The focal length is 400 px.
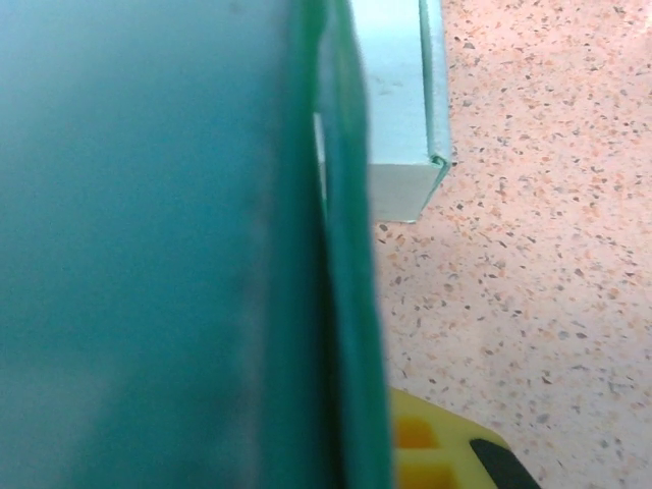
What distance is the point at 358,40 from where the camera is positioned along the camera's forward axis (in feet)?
0.454

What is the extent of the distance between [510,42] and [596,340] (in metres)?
0.145

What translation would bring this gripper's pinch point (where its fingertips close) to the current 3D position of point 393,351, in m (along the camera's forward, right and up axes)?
(0.050, 0.022, -0.002)

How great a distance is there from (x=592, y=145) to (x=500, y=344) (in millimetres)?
102

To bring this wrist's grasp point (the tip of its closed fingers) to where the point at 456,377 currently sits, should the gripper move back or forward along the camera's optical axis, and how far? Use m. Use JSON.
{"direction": "forward", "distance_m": 0.047}

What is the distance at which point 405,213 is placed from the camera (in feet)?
0.499

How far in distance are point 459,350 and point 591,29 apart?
0.587ft

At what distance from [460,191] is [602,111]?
8.2 cm

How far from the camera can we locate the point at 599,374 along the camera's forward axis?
0.461 ft

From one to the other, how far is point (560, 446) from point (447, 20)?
0.195 meters

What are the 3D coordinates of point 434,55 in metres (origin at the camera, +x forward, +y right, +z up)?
(0.137, 0.037, 0.067)

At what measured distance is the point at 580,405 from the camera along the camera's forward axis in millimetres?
137

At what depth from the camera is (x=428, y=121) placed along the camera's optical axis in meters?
0.127

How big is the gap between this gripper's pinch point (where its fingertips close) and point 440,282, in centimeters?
7.6

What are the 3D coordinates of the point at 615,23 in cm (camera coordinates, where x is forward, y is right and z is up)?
(20.0, 14.6, 11.4)

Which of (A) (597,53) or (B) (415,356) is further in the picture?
(A) (597,53)

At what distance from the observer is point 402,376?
0.140m

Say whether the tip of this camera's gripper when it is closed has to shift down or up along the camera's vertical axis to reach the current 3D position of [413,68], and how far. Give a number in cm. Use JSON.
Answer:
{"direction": "up", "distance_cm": 9.6}

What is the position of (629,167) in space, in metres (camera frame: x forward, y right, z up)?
(0.171, 0.130, 0.035)

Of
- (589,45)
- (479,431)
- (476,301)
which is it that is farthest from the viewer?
(589,45)

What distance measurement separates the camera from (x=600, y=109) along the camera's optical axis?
181 mm

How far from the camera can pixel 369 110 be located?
5.09 inches

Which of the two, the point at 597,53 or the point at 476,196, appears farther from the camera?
the point at 597,53

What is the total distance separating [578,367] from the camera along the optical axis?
0.141 metres

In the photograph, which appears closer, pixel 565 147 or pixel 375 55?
pixel 375 55

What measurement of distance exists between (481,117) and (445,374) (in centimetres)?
11.4

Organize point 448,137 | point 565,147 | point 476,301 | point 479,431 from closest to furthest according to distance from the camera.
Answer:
1. point 479,431
2. point 448,137
3. point 476,301
4. point 565,147
